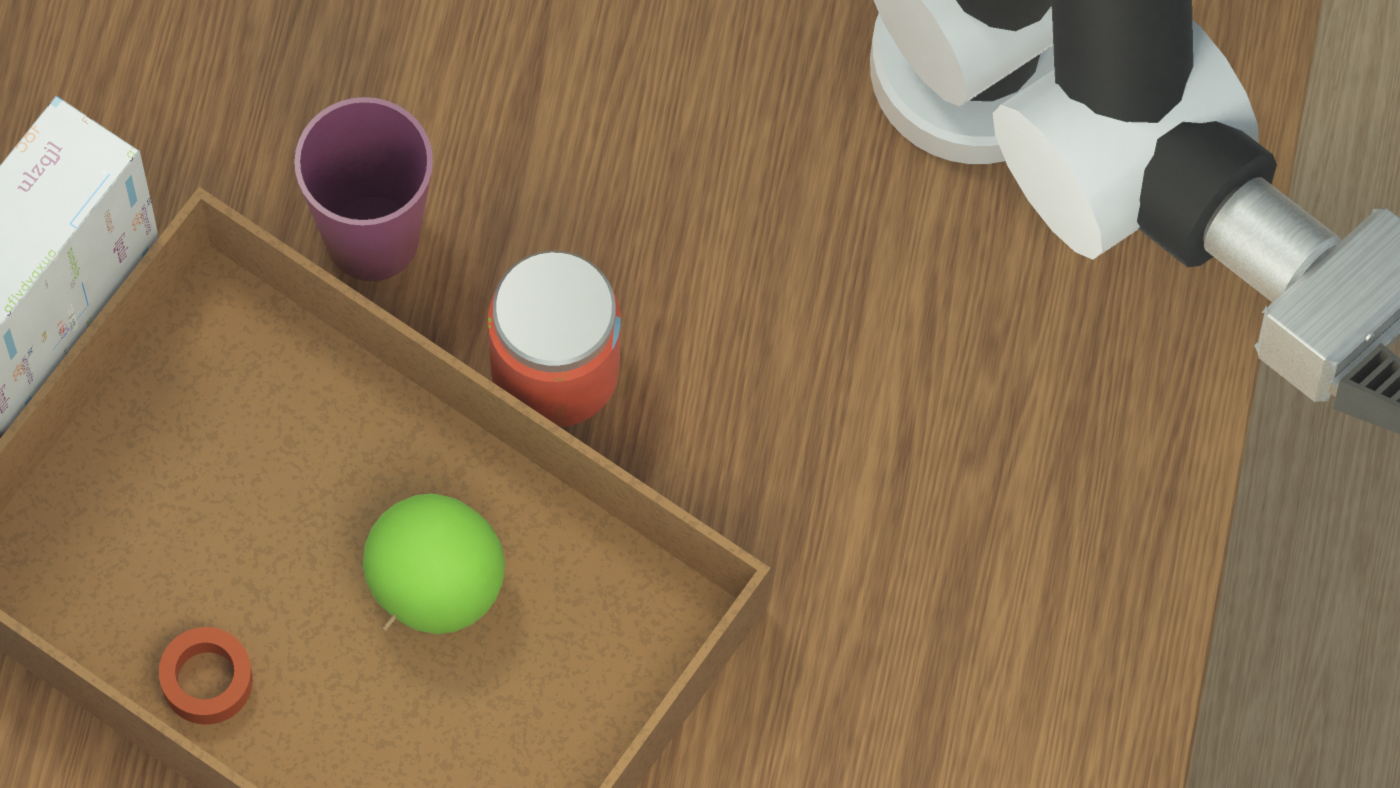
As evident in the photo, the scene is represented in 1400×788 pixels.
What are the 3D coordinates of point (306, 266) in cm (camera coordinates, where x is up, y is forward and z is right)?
(6.9, 275.8, -21.4)

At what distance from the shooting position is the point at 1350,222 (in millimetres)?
3601

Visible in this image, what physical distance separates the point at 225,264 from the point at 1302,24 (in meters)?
0.63

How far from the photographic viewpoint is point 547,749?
108.06 inches

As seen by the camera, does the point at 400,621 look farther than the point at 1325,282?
Yes

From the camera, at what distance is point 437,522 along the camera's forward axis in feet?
8.88

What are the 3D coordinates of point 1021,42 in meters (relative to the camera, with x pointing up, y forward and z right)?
(0.191, 2.748, 0.175)

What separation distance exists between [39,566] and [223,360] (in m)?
0.15

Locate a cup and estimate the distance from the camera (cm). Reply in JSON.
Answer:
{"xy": [366, 184], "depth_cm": 283.4}

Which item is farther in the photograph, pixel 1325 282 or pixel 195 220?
pixel 195 220

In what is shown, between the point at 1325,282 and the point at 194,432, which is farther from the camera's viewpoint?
the point at 194,432

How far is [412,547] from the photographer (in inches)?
106.39

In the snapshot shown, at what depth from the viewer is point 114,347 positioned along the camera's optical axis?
9.152ft

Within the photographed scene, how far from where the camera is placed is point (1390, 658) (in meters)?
3.49

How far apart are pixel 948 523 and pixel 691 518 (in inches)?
6.43

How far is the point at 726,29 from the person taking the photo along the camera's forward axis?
2891 millimetres

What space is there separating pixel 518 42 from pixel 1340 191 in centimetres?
91.6

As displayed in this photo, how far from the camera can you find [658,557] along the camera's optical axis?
2.78 metres
